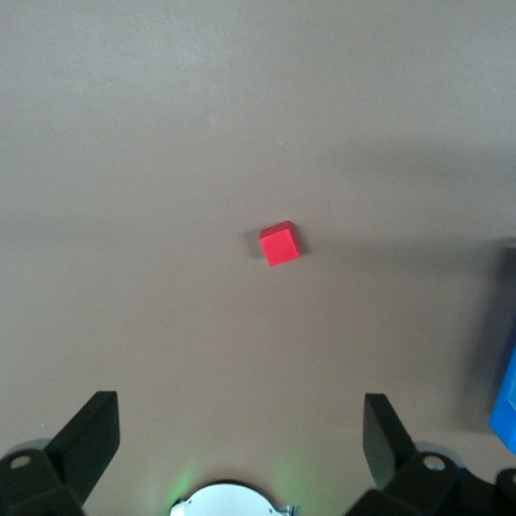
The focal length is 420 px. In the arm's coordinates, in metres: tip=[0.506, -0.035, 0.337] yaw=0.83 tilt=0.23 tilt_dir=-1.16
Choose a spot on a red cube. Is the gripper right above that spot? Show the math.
Red cube: at (277, 241)
Where the gripper would land: (283, 239)
Offset right in the image ≈ -0.006 m
Offset up in the image ≈ -0.003 m
Image right, in the arm's axes = (cos(yaw), sin(yaw)) = (cos(0.83), sin(0.83)) = (0.675, 0.738)
Image up, in the arm's axes = (-sin(yaw), cos(yaw)) = (-0.738, 0.675)
Move = offset right × image right + offset up × image up = -0.006 × (0.675, 0.738) + (-0.003) × (-0.738, 0.675) = (-0.002, -0.006) m
Goal = tip + move = (0.506, -0.035) + (-0.002, -0.006) = (0.504, -0.041) m
Length of the move = √((-0.002)² + (-0.006)²) = 0.006 m
Lined up (within 0.02 m)? 0.006 < 0.02, so yes
